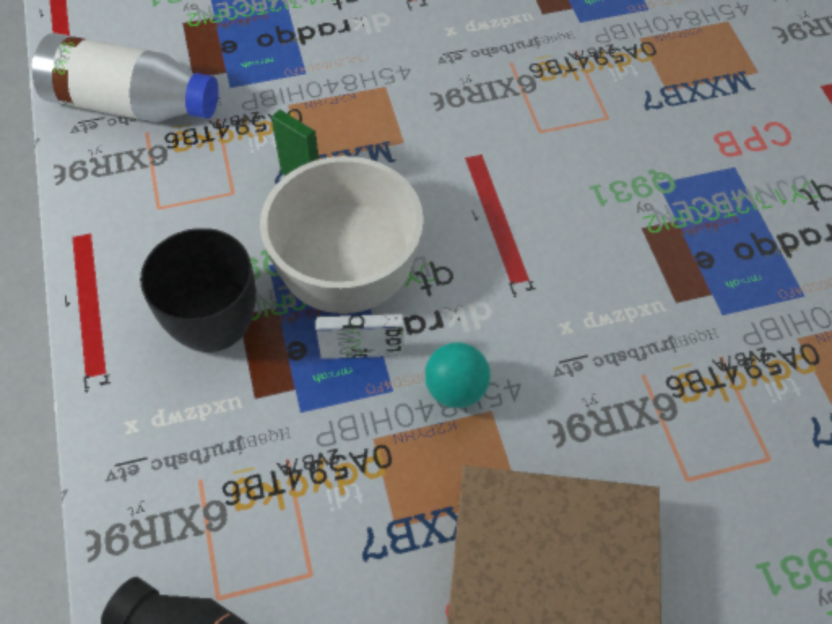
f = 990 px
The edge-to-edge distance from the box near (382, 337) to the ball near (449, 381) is 2.1 centimetres.
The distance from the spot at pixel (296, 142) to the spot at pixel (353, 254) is 8.3 centimetres.
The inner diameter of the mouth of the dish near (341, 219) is 9.5 centimetres.
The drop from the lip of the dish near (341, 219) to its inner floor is 3.8 centimetres.
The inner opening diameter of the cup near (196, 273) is 6.4 centimetres.
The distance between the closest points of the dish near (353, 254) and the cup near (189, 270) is 1.3 centimetres.
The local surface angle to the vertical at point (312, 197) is 11 degrees.
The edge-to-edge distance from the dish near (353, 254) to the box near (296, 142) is 0.5 centimetres.
